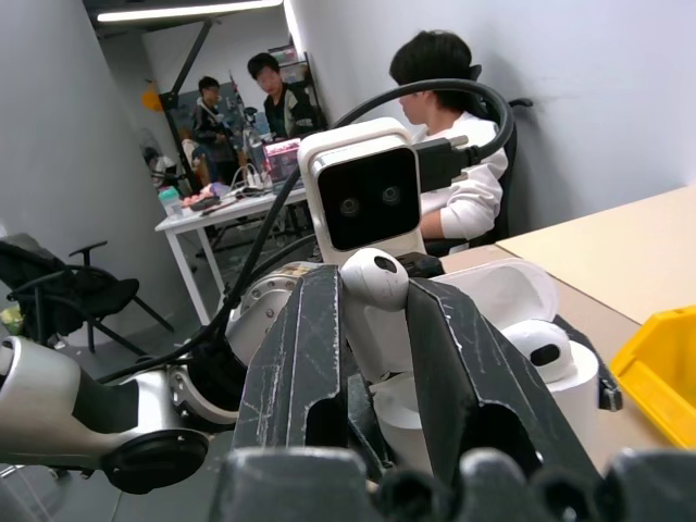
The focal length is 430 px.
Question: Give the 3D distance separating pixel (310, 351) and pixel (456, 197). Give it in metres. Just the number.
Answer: 1.084

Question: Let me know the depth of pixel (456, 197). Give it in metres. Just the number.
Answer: 1.094

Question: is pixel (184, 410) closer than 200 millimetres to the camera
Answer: no

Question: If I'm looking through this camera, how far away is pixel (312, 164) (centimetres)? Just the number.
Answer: 16.6

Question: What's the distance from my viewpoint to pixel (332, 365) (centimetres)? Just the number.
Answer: 6.3

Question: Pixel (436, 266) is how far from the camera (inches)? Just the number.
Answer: 7.3

